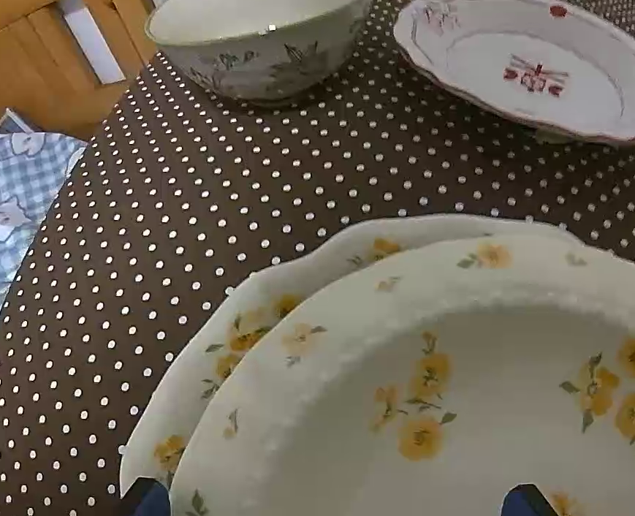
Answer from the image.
For this image, determine the depth of the spot at column 479, row 453. [centimetres] Reply in plain English.
Answer:
Close to 12.3 centimetres.
between the spot at column 190, row 257 and the spot at column 318, row 332 which is further from camera
Reply in plain English.
Answer:
Looks like the spot at column 190, row 257.
How far would I have to move to get from the spot at column 318, row 332 to the spot at column 464, row 151 in a straight line in centimetres? Reply in plain English.
Answer:
About 13.6 centimetres, straight-line.
Estimate how far from the lens the spot at column 90, row 457 is. [centimetres] Reply in plain English.
Answer:
It's roughly 15.4 centimetres from the lens.
Could you check which is nearer to the camera, the spot at column 464, row 151 or the spot at column 549, row 237? Reply in plain English.
Answer:
The spot at column 549, row 237, it seems.
At what distance from the camera does the spot at column 623, row 193 appear in centimetres? Reply in plain English.
Answer:
19.0 centimetres, roughly.
Find the real distance, not the image one, between the spot at column 549, row 237 and the spot at column 90, row 457. [centimetres] Reply in plain English.
Answer:
They're about 19.1 centimetres apart.
How far would I have to move to get from the spot at column 479, row 453 to the spot at column 623, row 193 in a straight line in centimetres? Reply in plain English.
Answer:
Roughly 15.8 centimetres in a straight line.
